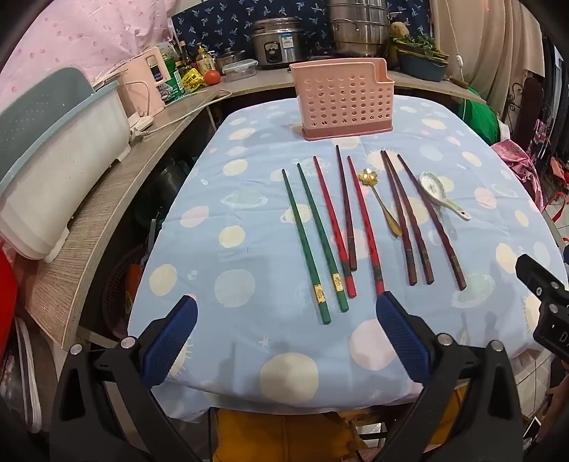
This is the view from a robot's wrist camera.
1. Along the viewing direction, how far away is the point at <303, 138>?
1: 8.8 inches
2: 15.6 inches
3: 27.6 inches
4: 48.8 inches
2
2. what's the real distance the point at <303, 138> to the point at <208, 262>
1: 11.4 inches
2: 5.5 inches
1
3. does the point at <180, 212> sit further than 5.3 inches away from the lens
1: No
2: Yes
2
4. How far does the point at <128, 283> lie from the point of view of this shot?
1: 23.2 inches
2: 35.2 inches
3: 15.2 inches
3
